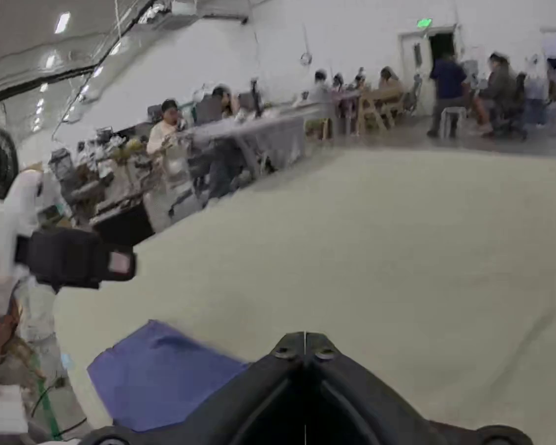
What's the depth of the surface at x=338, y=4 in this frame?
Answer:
5.70 meters or so.
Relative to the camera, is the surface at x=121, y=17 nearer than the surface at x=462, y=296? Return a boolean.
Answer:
false
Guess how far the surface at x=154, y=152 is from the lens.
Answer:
About 2.35 meters from the camera.
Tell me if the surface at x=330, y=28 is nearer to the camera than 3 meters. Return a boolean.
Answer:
false
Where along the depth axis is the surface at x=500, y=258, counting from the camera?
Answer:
Estimated at 0.42 meters.
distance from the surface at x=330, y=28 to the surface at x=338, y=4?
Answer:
My estimate is 0.70 meters.
